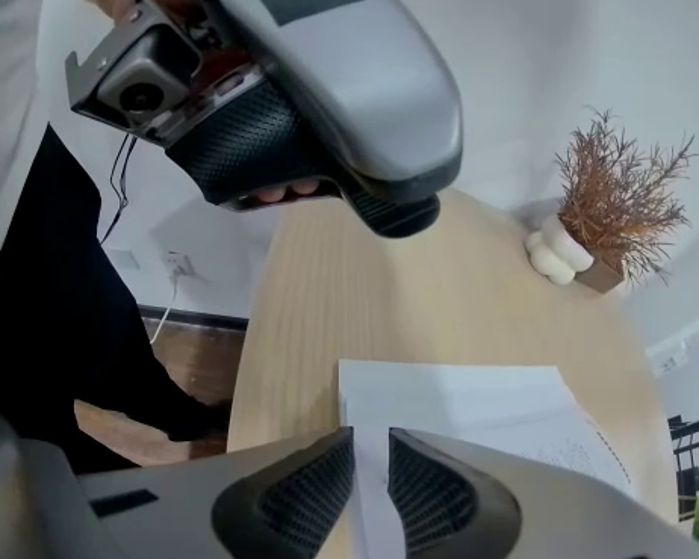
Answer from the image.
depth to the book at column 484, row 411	138 mm.
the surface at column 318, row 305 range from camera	175 mm.
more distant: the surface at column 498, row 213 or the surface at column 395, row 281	The surface at column 498, row 213.
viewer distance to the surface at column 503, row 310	227 mm.
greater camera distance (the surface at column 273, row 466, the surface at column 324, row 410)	The surface at column 324, row 410.
